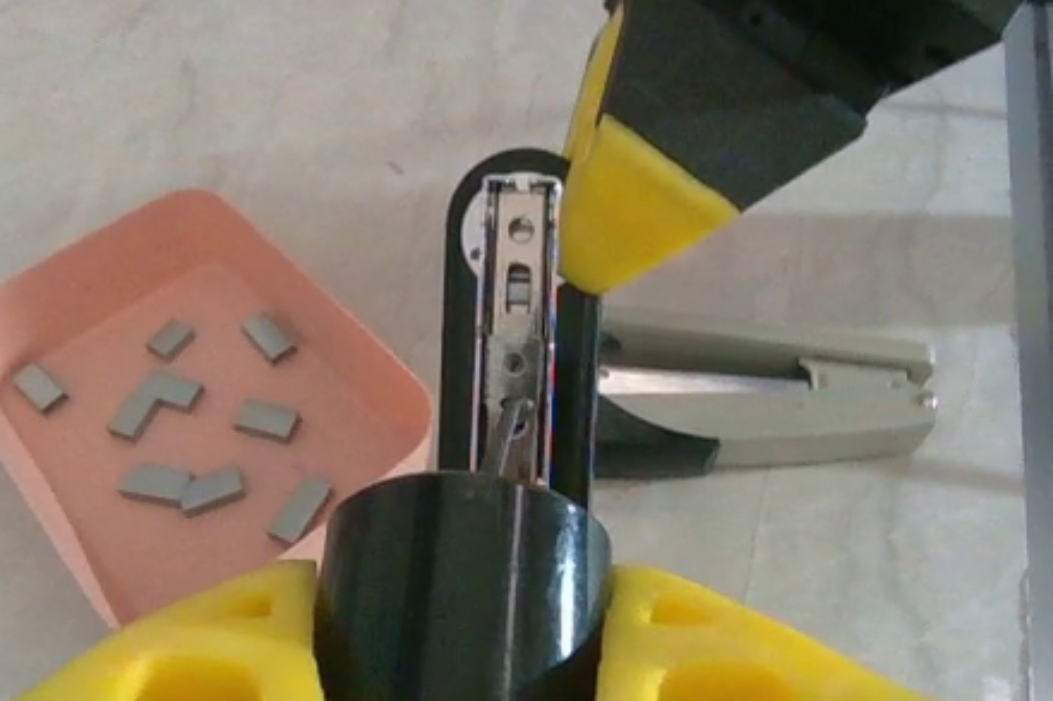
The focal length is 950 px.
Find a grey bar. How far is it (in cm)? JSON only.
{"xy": [313, 493], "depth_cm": 35.9}
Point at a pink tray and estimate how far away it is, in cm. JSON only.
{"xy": [77, 315], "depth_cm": 42.0}
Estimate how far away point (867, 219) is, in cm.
45.0
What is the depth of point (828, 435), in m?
0.348
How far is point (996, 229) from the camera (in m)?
0.442
